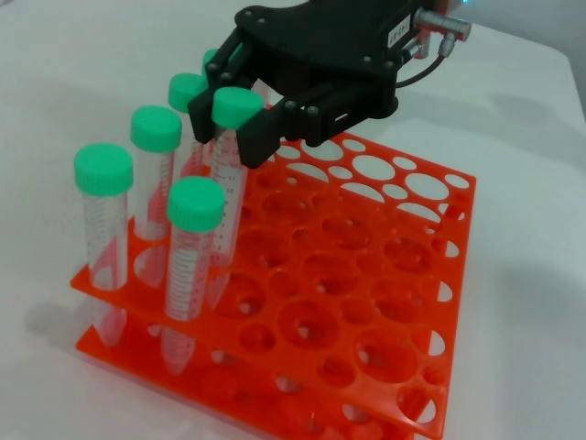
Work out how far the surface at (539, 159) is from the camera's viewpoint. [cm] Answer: 52.9
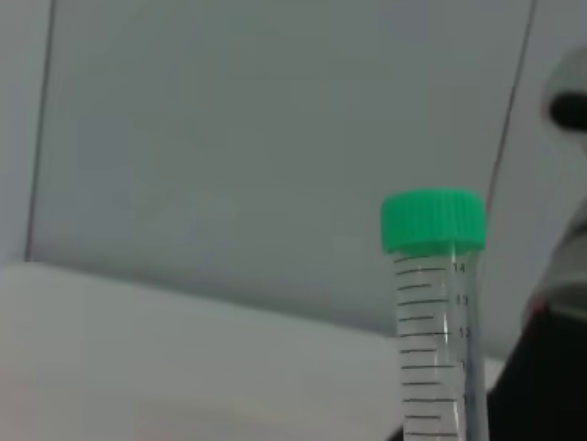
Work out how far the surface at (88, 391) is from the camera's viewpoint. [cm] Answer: 63.0
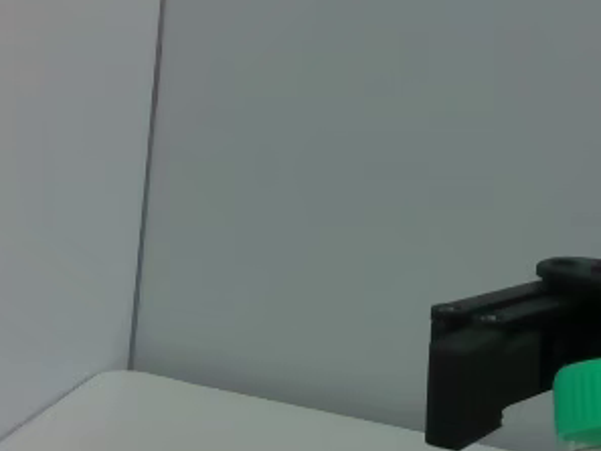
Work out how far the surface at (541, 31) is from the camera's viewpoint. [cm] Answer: 75.3
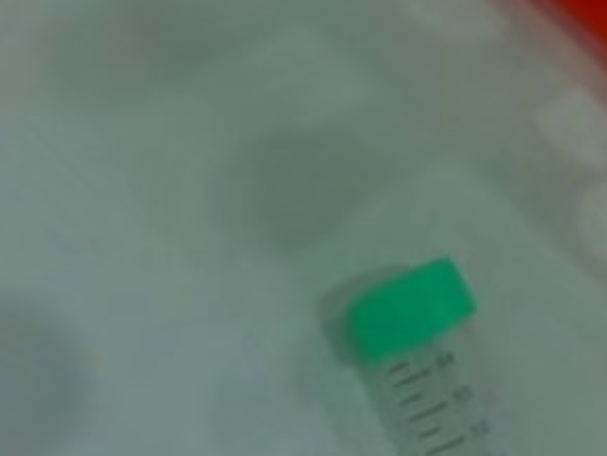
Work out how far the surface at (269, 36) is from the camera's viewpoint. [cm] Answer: 22.9
